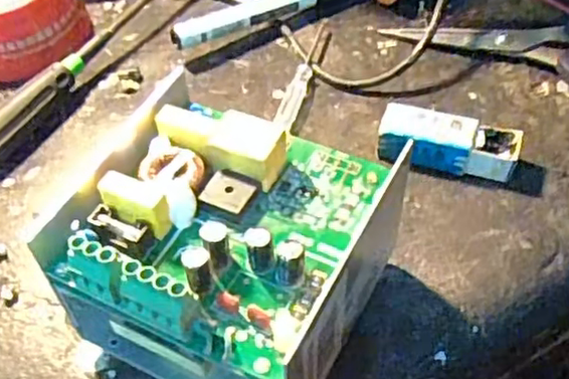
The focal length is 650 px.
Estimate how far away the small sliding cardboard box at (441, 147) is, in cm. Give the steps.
Endpoints: (378, 128), (519, 158)
True span ≈ 7.5 cm
Apparent span = √((519 − 378)² + (158 − 128)²) = 144 px
Depth = focal length × true span ÷ apparent span = 650 × 7.5 ÷ 144 = 33.9 cm
